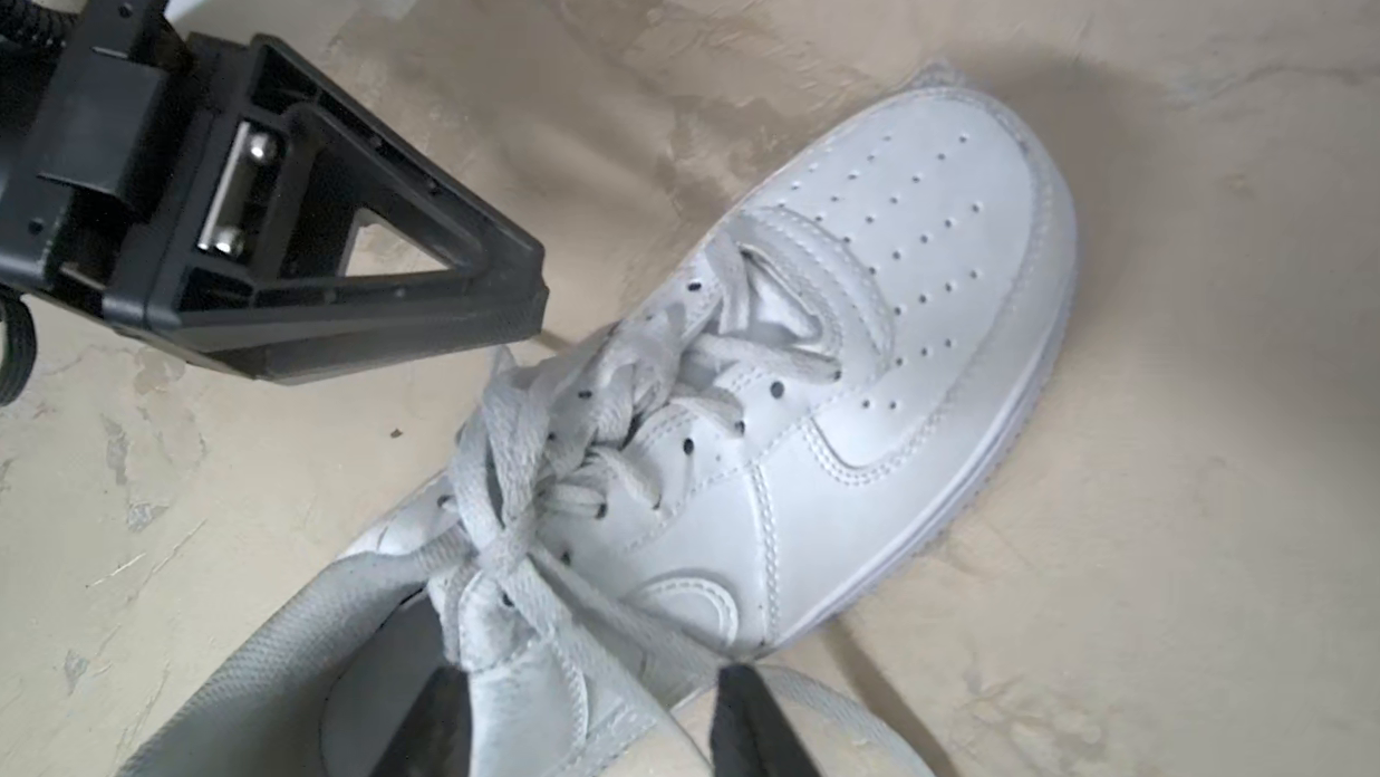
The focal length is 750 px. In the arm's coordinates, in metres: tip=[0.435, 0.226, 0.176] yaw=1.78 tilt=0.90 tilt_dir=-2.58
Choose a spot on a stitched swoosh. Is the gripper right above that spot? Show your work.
Stitched swoosh: at (695, 606)
Where the gripper would land: (762, 653)
Gap right in the image ~ -0.012 m
Gap up in the image ~ 0.011 m
Image right, in the arm's axes = (cos(yaw), sin(yaw)) = (cos(1.78), sin(1.78)) = (-0.208, 0.978)
Image up, in the arm's axes = (-sin(yaw), cos(yaw)) = (-0.978, -0.208)
Move = gap right * image right + gap up * image up = -0.012 * (-0.208, 0.978) + 0.011 * (-0.978, -0.208) = (-0.008, -0.014) m
Goal = tip + move = (0.435, 0.226) + (-0.008, -0.014) = (0.427, 0.212) m
Length of the move = sqrt((-0.008)**2 + (-0.014)**2) = 0.016 m
Lined up (within 0.02 m)? 0.016 < 0.02, so yes
